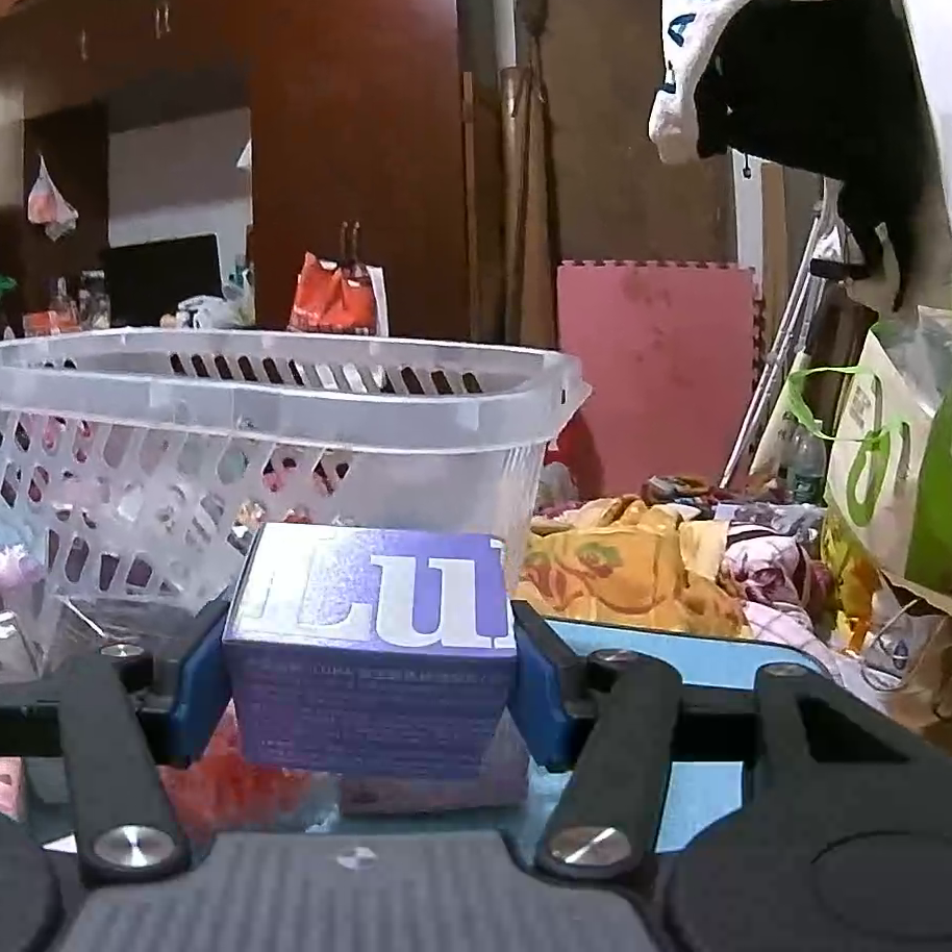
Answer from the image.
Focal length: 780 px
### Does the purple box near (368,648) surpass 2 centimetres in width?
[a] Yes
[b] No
a

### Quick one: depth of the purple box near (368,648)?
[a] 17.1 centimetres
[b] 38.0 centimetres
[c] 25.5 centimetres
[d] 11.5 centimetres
d

